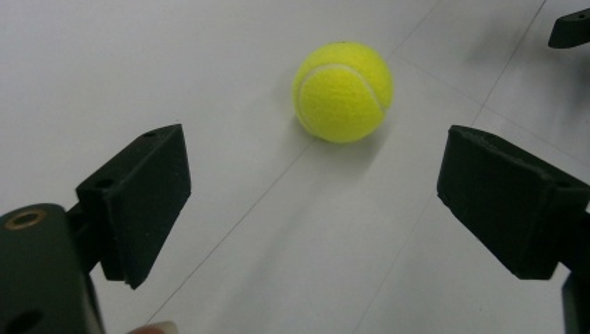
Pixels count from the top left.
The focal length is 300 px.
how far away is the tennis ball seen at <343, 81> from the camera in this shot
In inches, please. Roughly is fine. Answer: About 7 inches.
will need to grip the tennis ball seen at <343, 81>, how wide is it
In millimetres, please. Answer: 64 millimetres
